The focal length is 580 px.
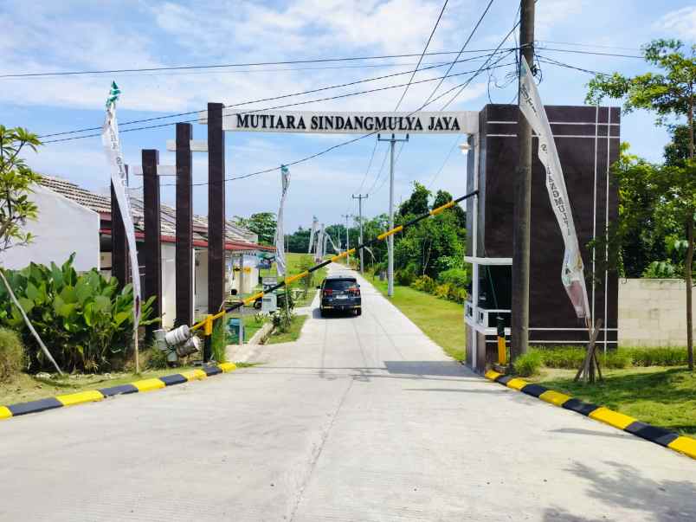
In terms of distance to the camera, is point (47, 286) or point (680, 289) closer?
point (47, 286)

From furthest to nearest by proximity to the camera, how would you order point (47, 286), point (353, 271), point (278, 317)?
point (353, 271)
point (278, 317)
point (47, 286)

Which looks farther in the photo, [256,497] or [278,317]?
[278,317]

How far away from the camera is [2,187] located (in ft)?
29.2

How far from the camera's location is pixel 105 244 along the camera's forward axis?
17.2 metres

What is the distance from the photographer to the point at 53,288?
408 inches

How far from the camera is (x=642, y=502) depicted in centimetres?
396

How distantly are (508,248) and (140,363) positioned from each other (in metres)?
7.72

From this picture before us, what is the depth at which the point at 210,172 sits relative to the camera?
12523 millimetres

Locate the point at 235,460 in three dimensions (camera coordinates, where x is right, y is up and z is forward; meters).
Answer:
(-0.92, -1.64, 4.74)

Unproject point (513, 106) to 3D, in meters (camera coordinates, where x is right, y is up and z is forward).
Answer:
(3.37, 3.13, 11.78)

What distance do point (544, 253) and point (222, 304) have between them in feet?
22.7

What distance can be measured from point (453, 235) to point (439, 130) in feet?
104

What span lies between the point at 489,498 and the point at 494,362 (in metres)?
8.07

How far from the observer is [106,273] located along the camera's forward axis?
16.9 metres

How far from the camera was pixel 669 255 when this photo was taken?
826 inches

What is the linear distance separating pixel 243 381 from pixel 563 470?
22.2 feet

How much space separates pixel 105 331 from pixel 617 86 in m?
9.89

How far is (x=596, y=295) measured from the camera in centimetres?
1200

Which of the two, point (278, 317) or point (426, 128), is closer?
point (426, 128)

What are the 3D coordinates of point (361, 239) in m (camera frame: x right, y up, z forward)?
(1.61, 2.59, 69.38)

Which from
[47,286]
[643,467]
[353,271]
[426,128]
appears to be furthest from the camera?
[353,271]

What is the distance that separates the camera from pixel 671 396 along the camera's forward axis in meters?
7.92
